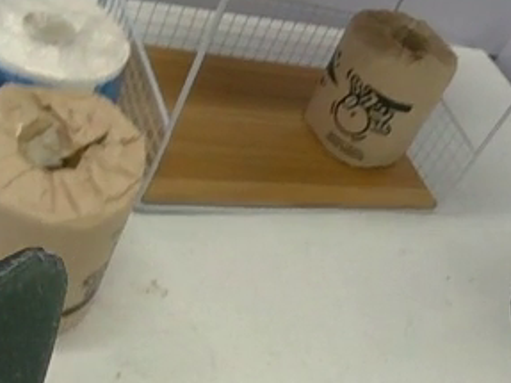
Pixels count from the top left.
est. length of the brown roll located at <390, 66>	14.3 centimeters.
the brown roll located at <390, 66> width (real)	9.7 centimeters.
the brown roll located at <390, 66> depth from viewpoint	64.6 centimeters.
